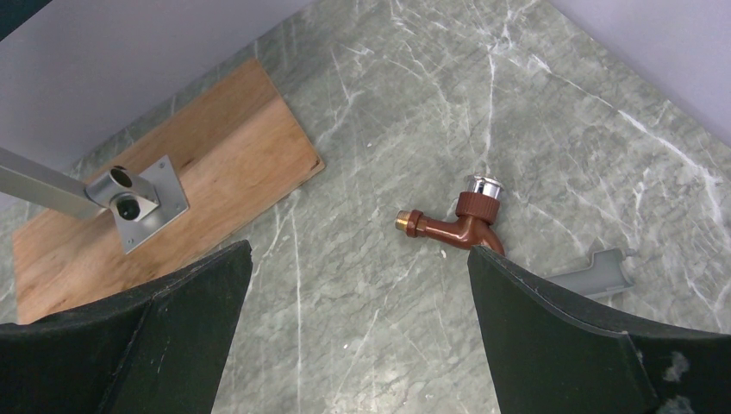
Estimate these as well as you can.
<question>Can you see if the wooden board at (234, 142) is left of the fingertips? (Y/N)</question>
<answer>Y</answer>
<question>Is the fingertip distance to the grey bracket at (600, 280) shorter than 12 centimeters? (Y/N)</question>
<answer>N</answer>
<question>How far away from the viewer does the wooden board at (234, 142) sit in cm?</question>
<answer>47.8 centimeters</answer>
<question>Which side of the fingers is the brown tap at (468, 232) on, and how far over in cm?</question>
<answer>Right 9.3 centimeters</answer>
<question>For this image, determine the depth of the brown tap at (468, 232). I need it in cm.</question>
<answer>34.0 centimeters</answer>
